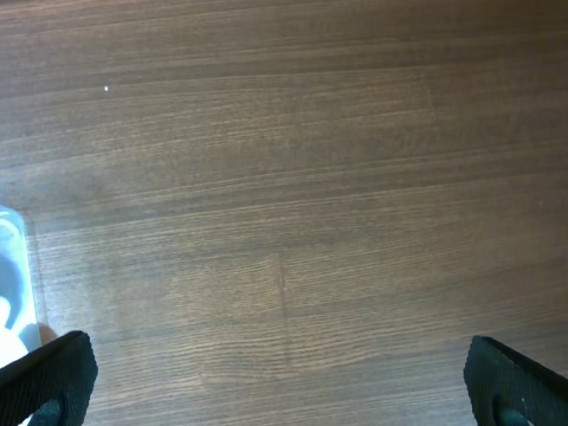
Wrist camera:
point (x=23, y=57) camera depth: 14.1 inches.
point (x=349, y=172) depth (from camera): 13.9 inches.
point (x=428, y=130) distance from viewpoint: 14.3 inches.
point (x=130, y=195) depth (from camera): 13.4 inches.
